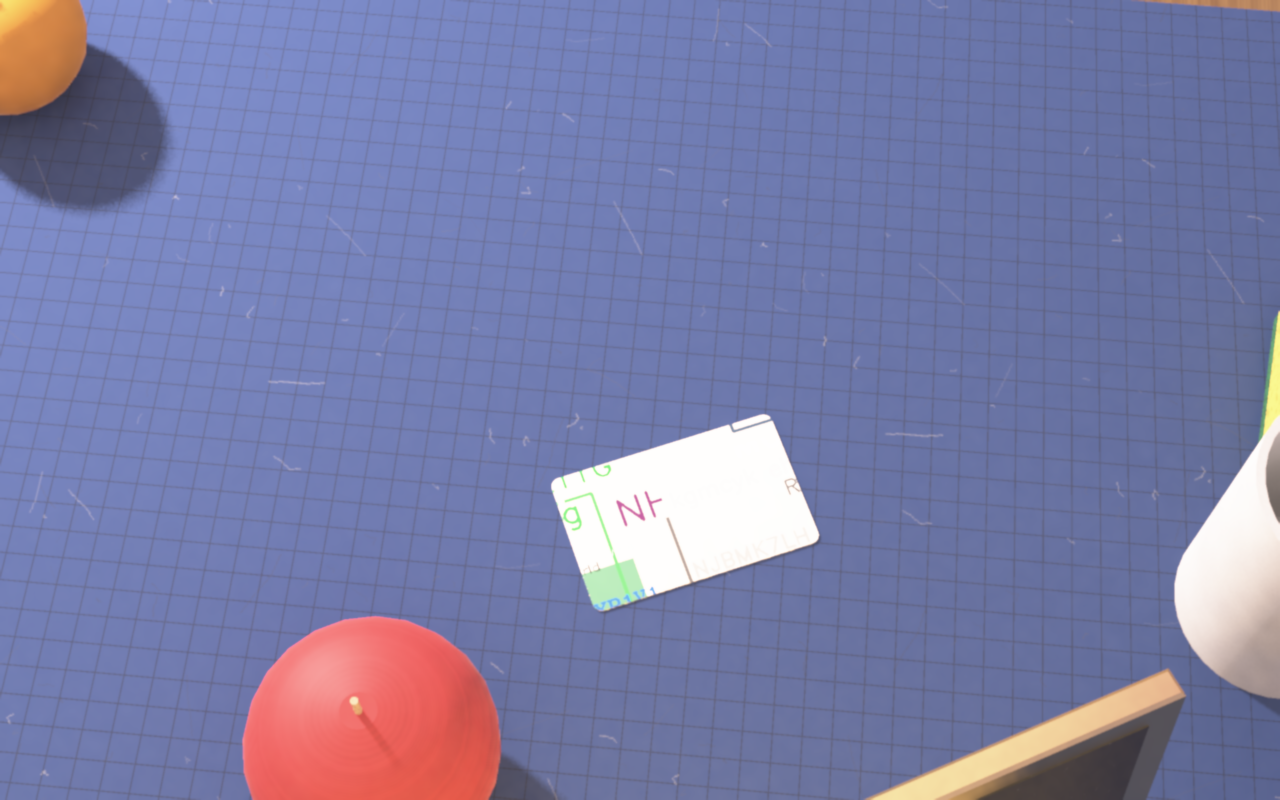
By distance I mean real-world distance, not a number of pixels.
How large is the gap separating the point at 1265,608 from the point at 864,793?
14.7cm

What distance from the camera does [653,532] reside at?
72.3 cm

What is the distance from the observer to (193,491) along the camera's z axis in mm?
730

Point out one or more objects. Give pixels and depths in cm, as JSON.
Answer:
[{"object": "card", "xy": [683, 512], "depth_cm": 72.6}]

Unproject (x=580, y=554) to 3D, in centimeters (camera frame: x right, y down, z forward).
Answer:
(-2.1, 5.6, 71.9)

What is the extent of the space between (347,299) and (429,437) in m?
0.068

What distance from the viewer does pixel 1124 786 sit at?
51.0 cm

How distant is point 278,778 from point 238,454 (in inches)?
6.23

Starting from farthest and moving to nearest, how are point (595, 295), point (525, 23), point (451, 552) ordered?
1. point (525, 23)
2. point (595, 295)
3. point (451, 552)

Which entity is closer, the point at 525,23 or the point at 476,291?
the point at 476,291

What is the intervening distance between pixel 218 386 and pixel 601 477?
0.149 meters

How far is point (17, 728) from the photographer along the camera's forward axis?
691 mm

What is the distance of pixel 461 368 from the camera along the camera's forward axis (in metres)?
0.753

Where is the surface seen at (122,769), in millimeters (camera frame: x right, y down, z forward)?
(-178, 127, 685)

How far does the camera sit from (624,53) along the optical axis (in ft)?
2.678

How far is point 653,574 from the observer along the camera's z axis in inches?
28.18

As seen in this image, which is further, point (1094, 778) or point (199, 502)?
point (199, 502)

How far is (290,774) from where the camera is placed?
0.614 meters
